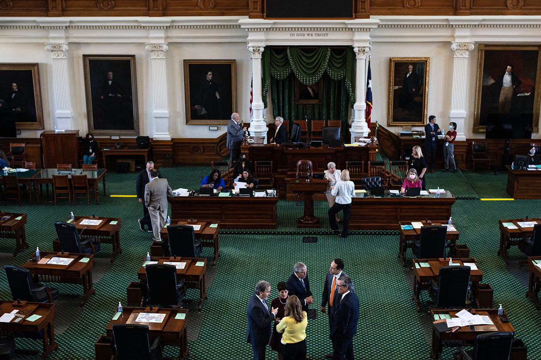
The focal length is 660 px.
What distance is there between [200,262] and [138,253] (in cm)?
250

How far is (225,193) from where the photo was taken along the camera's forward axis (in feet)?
44.9

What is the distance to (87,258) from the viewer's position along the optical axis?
10.8 m

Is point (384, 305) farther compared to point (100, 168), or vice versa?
point (100, 168)

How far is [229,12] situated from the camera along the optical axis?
1736 centimetres

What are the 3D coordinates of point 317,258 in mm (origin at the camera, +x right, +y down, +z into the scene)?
(869, 1468, 12223)

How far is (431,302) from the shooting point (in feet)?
34.3

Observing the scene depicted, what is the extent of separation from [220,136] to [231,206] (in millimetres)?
4963

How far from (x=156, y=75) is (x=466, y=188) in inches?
344

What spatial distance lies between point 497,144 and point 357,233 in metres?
6.57

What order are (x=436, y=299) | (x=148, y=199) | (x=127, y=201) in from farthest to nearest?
(x=127, y=201) → (x=148, y=199) → (x=436, y=299)

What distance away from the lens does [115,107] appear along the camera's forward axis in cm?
1850

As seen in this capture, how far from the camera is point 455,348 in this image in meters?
9.18

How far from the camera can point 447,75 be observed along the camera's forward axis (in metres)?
17.8

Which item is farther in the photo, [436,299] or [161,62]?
[161,62]

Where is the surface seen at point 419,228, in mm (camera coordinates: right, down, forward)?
(2688, 875, 11753)

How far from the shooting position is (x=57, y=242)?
12.0 metres

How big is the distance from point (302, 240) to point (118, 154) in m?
7.09

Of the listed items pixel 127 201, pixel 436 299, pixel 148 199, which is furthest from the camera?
pixel 127 201

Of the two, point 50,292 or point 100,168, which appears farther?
point 100,168

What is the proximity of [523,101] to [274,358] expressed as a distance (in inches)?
472

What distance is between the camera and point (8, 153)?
18.6m

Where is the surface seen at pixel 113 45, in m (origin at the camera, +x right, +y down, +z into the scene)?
(-4.25, -3.67, 18.13)
